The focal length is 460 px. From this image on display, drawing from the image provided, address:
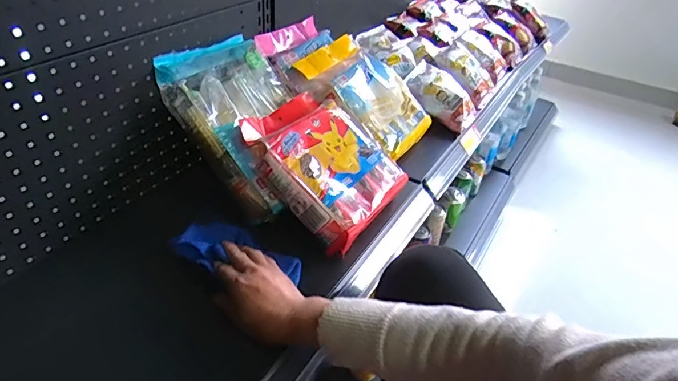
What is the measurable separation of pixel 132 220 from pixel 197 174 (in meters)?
0.133

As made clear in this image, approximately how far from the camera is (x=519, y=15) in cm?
141.7

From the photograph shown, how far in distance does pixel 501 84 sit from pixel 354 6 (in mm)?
440

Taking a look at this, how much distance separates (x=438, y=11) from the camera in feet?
4.388

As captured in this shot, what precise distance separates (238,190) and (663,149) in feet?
6.556

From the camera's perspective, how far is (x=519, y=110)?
1.455 meters

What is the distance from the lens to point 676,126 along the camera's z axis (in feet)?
6.521

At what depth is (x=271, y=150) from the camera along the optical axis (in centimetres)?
62.2

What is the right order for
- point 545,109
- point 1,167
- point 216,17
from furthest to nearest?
point 545,109 → point 216,17 → point 1,167

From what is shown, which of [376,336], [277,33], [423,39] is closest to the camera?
[376,336]

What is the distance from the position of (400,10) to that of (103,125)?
2.979 feet

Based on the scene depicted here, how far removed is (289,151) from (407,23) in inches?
30.16

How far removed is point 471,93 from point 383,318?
72.8 centimetres

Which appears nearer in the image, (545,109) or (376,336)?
(376,336)

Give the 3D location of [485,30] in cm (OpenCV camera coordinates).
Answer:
(40.7, -44.5, 127.5)

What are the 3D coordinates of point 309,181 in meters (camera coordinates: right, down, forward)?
(-0.040, -0.012, 0.623)

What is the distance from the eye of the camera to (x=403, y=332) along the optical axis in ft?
1.407

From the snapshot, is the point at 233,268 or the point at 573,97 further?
the point at 573,97

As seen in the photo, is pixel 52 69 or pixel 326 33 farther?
pixel 326 33

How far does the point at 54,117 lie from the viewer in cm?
54.6

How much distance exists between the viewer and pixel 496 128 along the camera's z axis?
4.505 ft

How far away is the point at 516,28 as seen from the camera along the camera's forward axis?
1.359 meters

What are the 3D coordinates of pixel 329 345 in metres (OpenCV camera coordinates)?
(-0.010, 0.158, 0.466)
